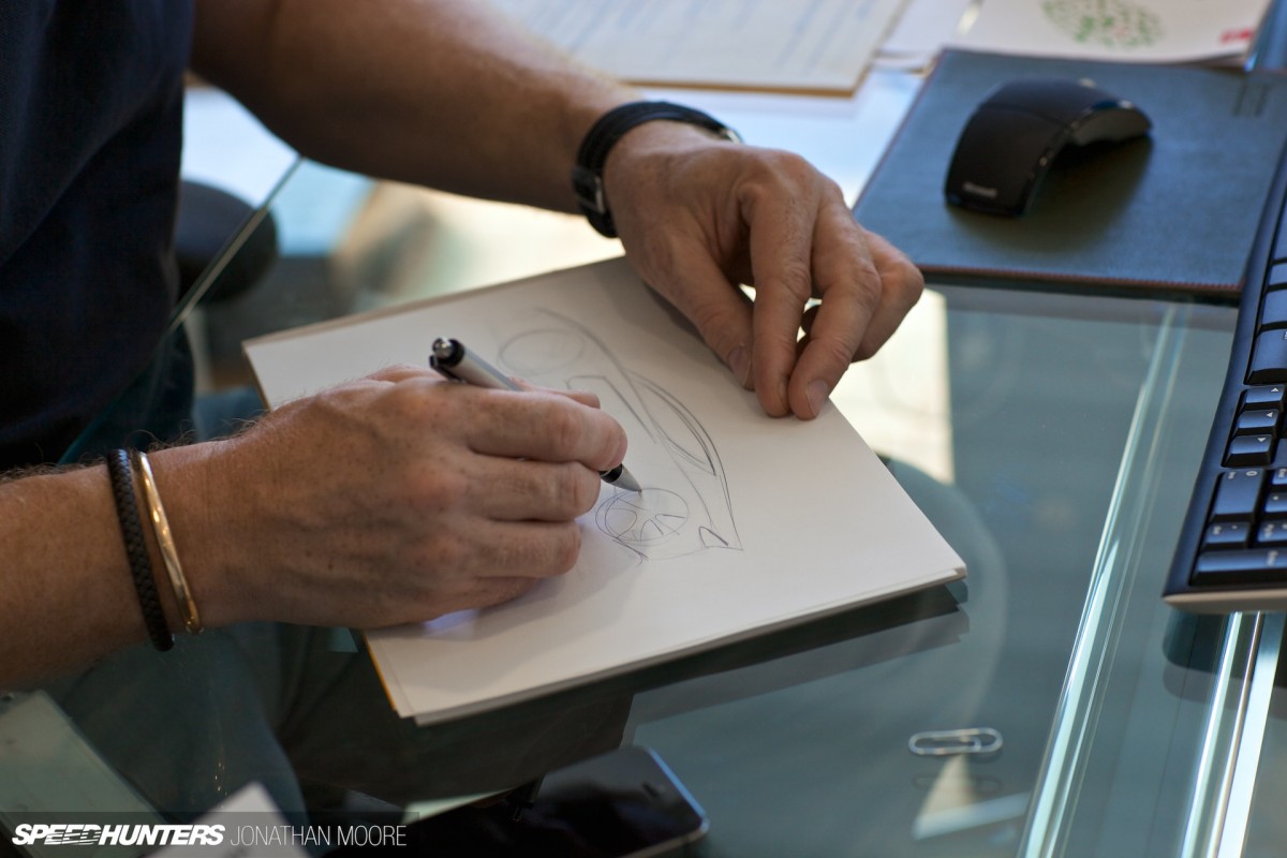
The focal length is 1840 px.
| the black braided bracelet at pixel x=137, y=548 z distance from camera | 24.4in. |
| true length of the gold bangle bracelet at pixel x=167, y=544 | 2.5in. |
| measured depth of the gold bangle bracelet at pixel x=167, y=544 | 24.4in. |
